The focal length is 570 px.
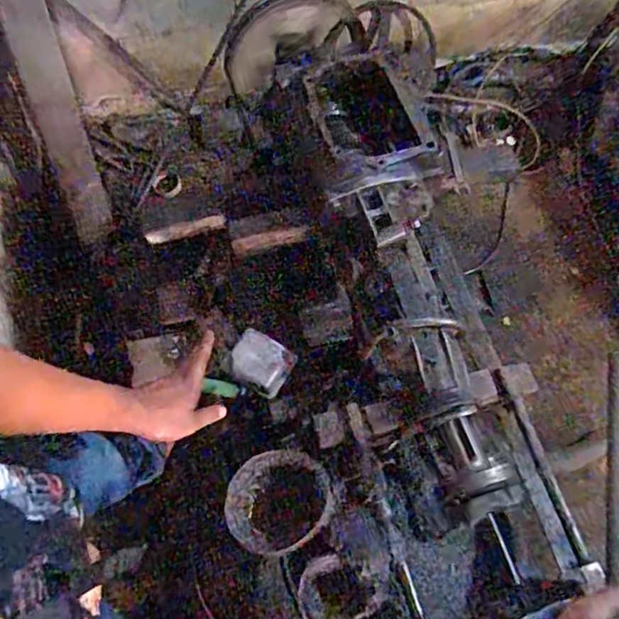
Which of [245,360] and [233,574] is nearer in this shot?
[233,574]

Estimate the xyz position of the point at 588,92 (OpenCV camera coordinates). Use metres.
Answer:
(0.802, -0.624, 1.632)

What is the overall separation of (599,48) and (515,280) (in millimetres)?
859

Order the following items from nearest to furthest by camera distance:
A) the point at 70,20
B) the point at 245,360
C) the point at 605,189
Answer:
1. the point at 245,360
2. the point at 70,20
3. the point at 605,189

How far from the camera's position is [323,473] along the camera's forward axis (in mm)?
688

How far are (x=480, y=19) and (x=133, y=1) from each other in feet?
3.25

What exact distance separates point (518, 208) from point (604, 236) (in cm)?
24.9

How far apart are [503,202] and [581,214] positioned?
0.722 ft

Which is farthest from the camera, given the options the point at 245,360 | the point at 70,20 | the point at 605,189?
the point at 605,189

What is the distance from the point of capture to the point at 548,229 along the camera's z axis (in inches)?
65.78

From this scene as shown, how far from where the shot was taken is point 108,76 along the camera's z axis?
1.62 meters

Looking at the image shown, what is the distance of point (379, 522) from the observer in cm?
65.7

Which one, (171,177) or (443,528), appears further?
(171,177)

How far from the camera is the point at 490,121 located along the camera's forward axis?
1.74m

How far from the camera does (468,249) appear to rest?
1.75 meters

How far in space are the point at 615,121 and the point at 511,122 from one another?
0.28m

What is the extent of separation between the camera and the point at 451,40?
172.1 centimetres

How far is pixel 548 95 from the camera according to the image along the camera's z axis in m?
1.70

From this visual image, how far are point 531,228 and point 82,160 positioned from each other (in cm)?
126.5

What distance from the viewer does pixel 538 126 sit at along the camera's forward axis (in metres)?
1.70

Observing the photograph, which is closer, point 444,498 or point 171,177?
point 444,498

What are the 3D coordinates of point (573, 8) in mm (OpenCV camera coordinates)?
(801, -911, 1717)

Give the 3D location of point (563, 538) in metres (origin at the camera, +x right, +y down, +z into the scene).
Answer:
(0.290, 0.261, 0.647)
